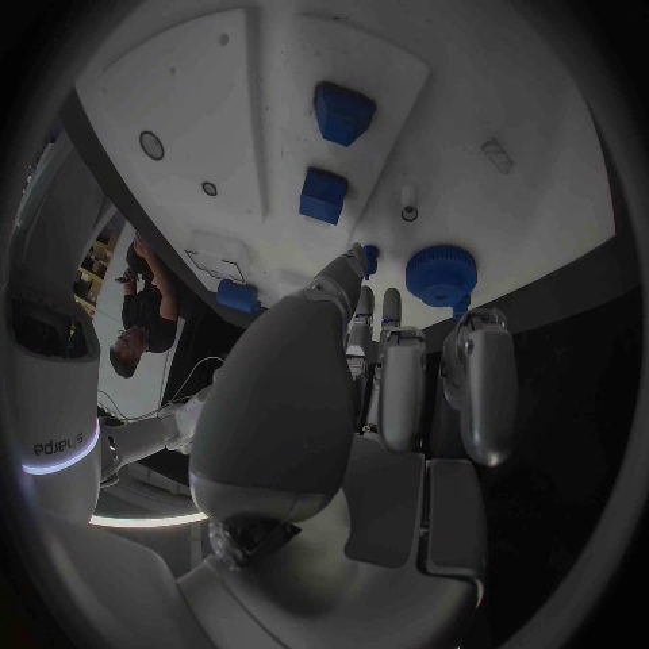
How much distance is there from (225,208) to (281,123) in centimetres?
7.4

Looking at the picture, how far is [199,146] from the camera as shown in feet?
0.230

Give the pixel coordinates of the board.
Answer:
(269, 122)

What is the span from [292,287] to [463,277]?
170mm

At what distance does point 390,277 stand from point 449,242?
0.218 ft

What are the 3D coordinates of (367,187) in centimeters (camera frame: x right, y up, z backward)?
(2.2, 6.0, -8.6)

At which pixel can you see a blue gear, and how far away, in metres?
(436, 275), 0.119 metres

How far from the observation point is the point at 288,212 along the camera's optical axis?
0.113m

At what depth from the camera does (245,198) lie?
106 mm

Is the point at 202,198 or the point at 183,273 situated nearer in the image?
the point at 202,198

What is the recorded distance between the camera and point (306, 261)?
0.584ft

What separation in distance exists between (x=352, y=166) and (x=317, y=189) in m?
0.020

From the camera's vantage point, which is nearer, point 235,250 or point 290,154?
point 290,154

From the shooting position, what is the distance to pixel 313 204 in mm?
83

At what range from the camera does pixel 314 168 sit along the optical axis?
3.24 inches

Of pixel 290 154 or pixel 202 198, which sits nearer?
pixel 290 154

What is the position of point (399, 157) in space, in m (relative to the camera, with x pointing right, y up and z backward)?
(0.037, 0.068, -0.073)

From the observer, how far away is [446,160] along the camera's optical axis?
64 mm

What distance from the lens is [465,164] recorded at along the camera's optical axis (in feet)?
0.200
